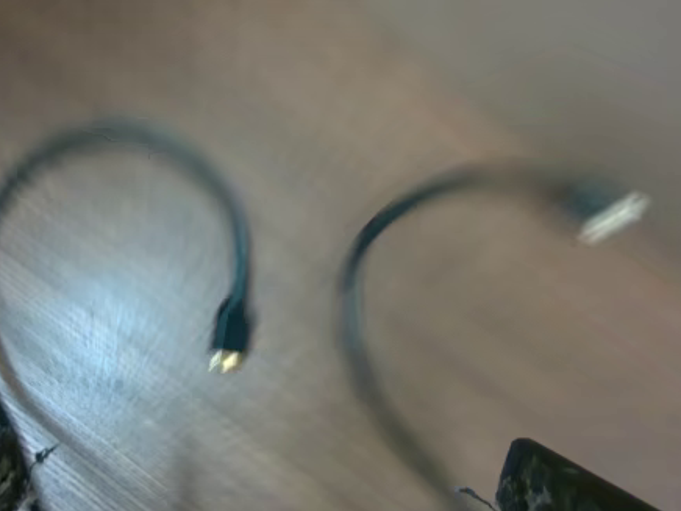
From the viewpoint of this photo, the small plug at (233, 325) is 23 cm away.
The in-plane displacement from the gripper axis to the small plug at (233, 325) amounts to 2 cm to the left and 5 cm down.
